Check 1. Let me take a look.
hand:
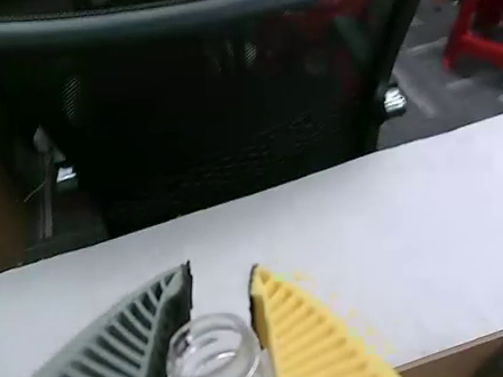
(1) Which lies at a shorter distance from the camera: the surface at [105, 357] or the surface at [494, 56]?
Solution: the surface at [105, 357]
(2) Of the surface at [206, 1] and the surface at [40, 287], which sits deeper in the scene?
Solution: the surface at [40, 287]
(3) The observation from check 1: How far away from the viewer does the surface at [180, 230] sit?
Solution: 0.492 meters
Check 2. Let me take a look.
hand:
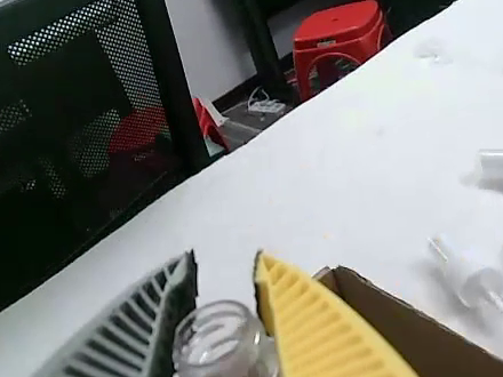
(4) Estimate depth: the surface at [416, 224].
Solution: 0.326 meters
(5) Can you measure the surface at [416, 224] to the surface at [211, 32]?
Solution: 2.049 meters
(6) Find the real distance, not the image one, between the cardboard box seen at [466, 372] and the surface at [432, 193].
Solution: 0.155 meters
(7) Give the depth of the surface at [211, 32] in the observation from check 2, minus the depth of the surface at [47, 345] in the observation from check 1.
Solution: 1.783 meters
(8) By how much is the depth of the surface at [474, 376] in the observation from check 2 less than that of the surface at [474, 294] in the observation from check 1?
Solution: 0.196 meters
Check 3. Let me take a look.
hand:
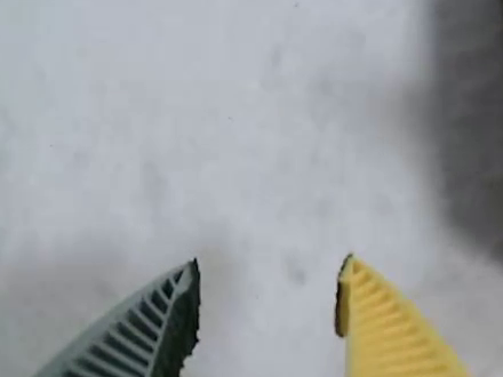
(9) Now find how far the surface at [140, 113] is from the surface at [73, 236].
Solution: 0.054 meters
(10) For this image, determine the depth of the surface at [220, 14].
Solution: 0.216 meters
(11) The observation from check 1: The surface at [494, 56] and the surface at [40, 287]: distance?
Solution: 1.373 meters
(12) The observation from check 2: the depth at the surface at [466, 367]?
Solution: 0.208 meters
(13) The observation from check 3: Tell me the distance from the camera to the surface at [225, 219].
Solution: 0.185 meters
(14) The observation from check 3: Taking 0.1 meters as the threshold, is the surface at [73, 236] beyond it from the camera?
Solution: yes
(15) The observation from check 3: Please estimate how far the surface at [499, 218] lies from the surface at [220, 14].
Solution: 0.135 meters
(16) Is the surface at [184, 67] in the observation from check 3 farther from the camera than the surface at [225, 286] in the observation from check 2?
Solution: no
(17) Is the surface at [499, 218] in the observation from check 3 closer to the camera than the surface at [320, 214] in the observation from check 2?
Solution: yes
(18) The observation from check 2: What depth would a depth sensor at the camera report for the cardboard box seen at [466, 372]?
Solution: 0.210 meters
